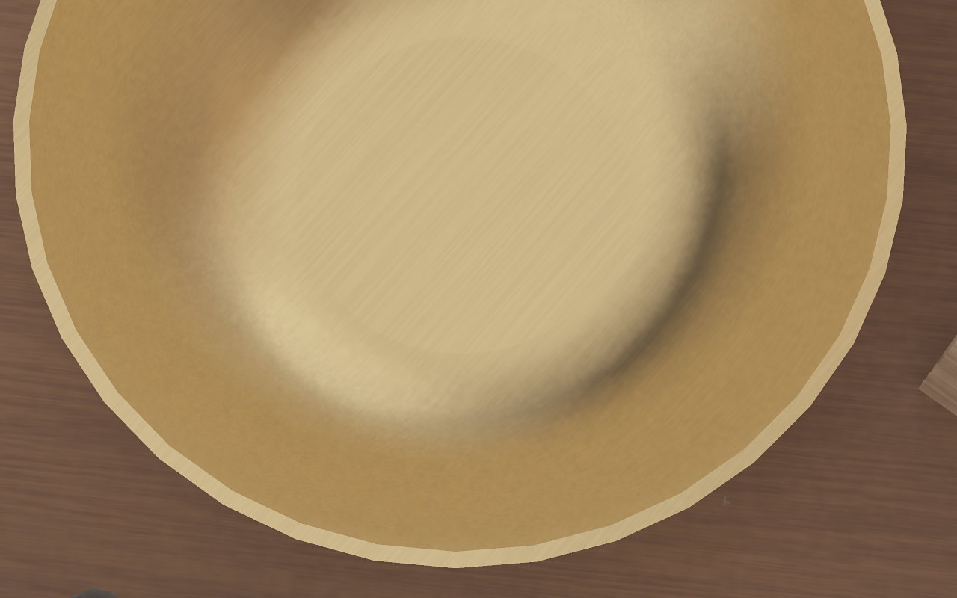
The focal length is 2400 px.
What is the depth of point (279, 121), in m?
0.501
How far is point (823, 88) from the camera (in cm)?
47.6
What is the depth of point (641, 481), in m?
0.455
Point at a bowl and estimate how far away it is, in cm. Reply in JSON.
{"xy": [459, 248], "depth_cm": 49.5}
